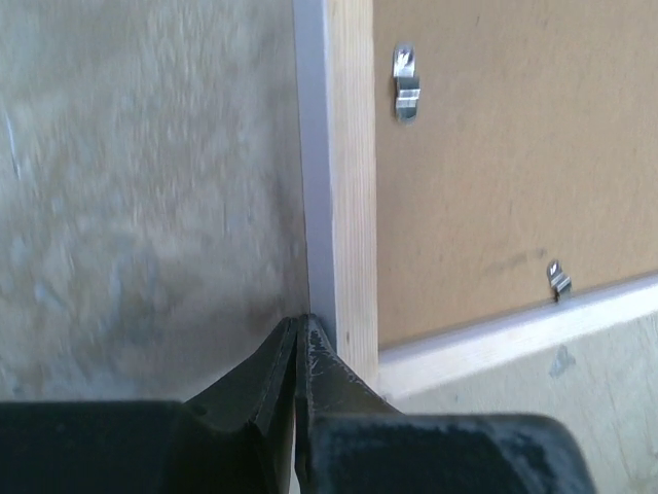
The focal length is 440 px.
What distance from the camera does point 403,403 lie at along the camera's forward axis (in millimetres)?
179

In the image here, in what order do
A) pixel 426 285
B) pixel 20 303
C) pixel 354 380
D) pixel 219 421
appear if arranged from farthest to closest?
1. pixel 426 285
2. pixel 20 303
3. pixel 354 380
4. pixel 219 421

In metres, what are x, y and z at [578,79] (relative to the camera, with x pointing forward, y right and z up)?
(0.179, 0.101, 0.068)

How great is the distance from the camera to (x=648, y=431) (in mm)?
274

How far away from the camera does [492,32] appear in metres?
0.156

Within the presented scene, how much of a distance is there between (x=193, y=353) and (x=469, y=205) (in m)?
0.112

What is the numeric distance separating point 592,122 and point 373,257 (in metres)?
0.121

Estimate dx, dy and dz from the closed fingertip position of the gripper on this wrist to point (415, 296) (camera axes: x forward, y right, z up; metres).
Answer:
(0.020, 0.043, 0.008)

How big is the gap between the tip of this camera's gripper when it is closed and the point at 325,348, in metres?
0.039

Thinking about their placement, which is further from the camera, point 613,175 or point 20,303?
point 613,175

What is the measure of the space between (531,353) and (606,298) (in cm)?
4.5

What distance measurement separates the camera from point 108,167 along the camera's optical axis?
11.5cm

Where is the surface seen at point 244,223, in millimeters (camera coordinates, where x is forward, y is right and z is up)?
(134, -26, 7)

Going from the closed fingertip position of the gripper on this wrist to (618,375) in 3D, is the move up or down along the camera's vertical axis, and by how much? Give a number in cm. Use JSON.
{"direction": "down", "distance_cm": 4.5}

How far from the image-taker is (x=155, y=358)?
131mm

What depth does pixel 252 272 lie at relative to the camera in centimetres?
13.8

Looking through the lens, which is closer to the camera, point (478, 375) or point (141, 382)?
point (141, 382)

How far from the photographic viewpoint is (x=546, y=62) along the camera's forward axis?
17.0 cm

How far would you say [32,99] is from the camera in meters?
0.105

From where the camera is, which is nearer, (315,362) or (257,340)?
(315,362)

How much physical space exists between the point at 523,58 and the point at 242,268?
129 millimetres

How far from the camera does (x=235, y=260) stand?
0.135 m

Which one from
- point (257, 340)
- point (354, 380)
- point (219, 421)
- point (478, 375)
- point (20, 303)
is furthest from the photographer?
point (478, 375)

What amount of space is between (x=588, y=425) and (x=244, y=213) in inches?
9.01

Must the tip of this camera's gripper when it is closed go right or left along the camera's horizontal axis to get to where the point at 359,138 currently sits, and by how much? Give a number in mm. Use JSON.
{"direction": "right", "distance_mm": 19}

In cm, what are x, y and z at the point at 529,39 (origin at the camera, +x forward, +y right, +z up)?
(16.4, 7.4, 7.7)

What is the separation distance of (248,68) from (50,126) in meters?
0.053
